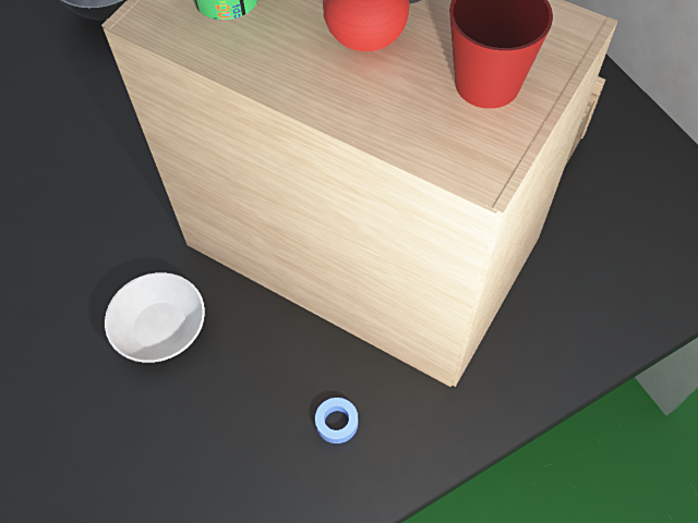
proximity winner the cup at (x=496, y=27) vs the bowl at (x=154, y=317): The cup
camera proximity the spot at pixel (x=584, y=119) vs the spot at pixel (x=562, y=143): The spot at pixel (x=562, y=143)
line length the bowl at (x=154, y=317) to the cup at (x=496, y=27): 621 mm
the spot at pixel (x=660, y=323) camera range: 1086 mm
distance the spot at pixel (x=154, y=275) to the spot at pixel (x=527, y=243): 505 mm
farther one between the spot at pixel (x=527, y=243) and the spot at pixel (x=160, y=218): The spot at pixel (x=160, y=218)
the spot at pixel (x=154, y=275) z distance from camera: 1099 mm
